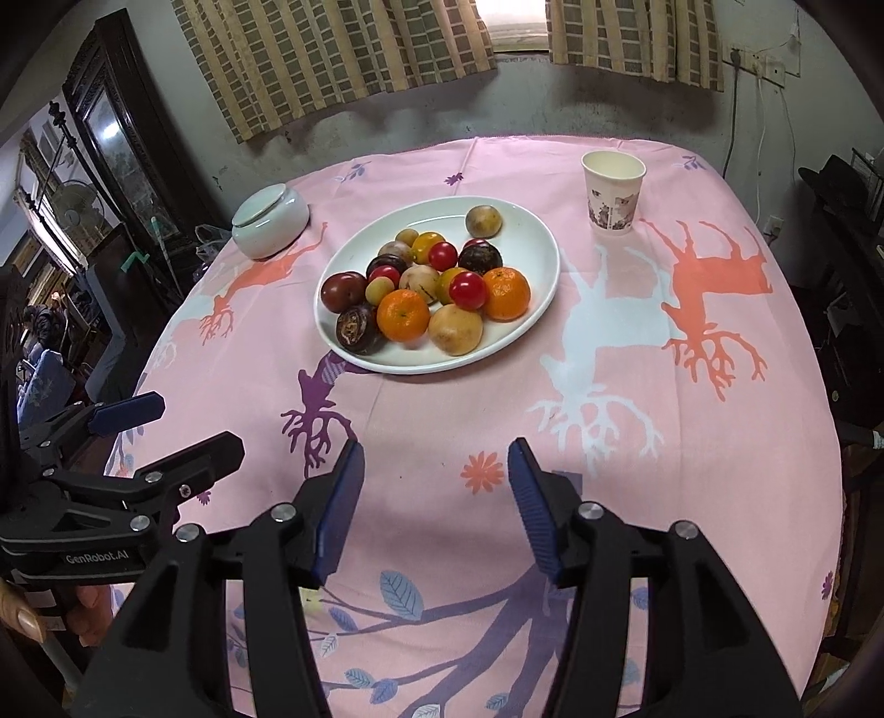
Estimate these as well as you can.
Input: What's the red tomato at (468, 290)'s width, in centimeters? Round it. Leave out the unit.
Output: 3
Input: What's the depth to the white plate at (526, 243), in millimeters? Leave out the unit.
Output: 346
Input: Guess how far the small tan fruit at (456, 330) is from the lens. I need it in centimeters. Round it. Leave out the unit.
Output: 27
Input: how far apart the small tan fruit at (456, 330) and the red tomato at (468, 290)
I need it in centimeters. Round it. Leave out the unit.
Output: 3
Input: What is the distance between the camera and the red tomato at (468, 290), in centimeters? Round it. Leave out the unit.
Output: 27
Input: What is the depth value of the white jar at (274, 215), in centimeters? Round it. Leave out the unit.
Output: 45
